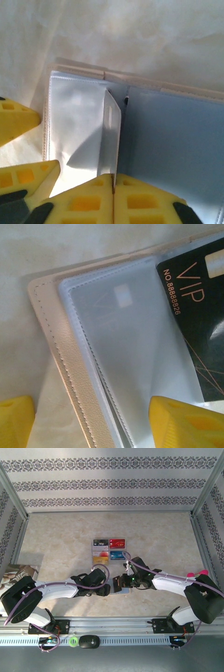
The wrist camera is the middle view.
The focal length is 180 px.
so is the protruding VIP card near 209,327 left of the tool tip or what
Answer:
no
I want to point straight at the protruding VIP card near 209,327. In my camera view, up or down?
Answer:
up
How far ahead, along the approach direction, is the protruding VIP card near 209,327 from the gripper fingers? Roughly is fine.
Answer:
2 cm
